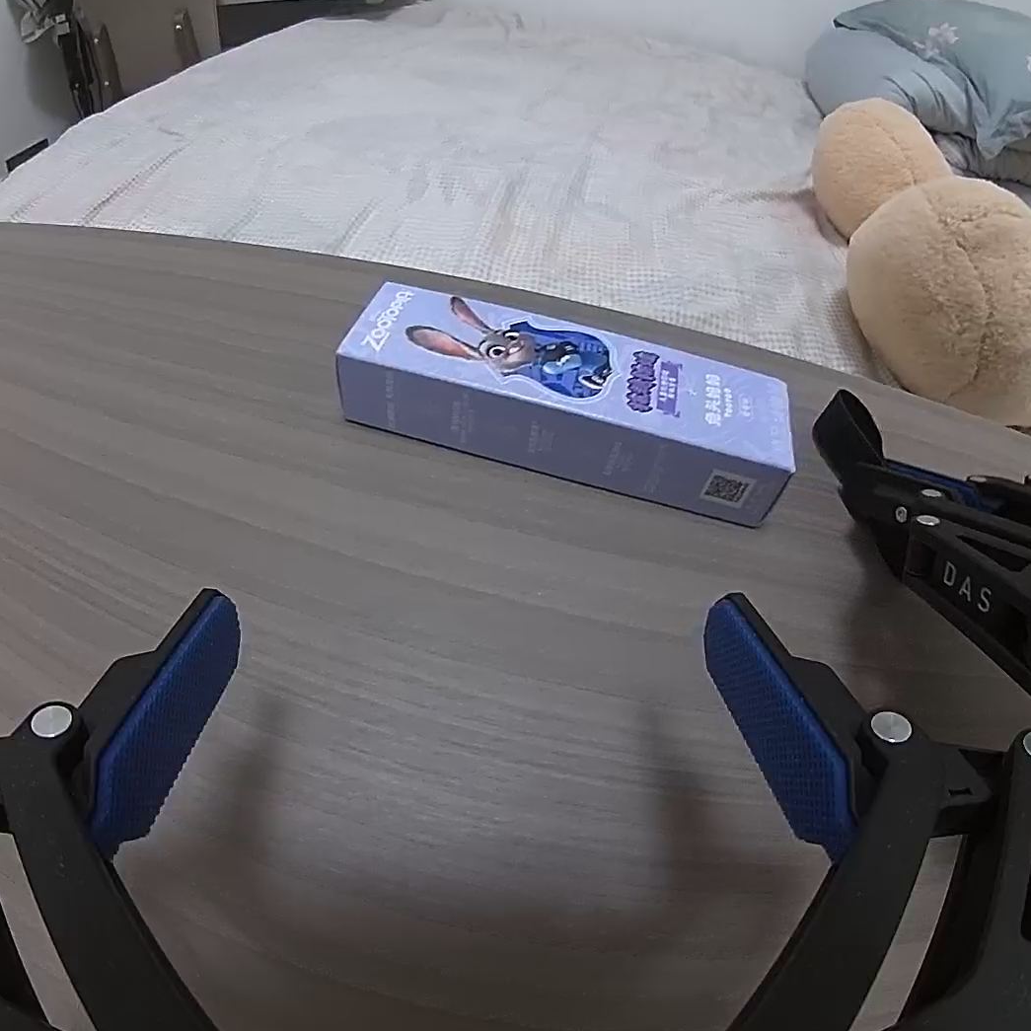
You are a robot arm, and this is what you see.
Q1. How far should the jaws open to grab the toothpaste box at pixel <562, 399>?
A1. 51 millimeters

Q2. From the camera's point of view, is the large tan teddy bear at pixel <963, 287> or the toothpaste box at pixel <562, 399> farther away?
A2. the large tan teddy bear

